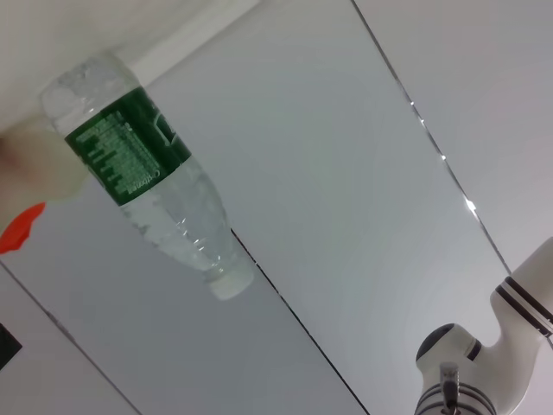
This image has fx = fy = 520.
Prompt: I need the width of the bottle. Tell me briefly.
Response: 55 mm, roughly.

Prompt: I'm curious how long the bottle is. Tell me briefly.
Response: I make the bottle about 176 mm.

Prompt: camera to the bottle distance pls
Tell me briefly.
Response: About 309 mm.

